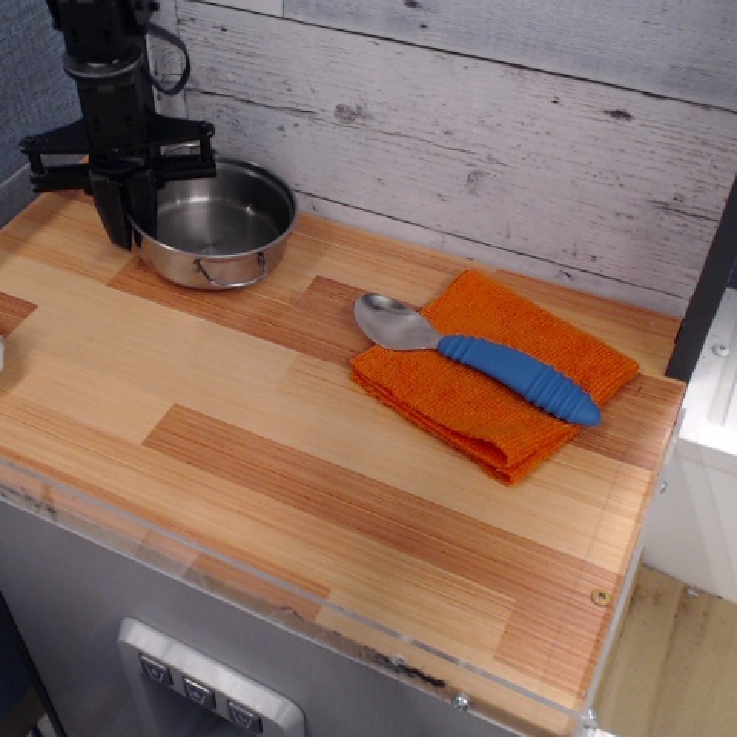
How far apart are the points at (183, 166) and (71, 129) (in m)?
0.062
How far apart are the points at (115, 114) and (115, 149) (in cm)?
1.9
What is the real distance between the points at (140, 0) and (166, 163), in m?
0.091
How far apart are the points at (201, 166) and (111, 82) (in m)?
0.075
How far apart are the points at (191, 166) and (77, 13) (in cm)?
10.3
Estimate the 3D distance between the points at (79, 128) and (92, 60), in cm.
5.4
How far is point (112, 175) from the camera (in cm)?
51.0
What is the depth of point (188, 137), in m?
0.496
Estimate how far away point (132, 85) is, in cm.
46.8
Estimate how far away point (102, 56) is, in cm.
45.4
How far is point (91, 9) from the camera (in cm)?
43.8
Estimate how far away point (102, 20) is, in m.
0.441
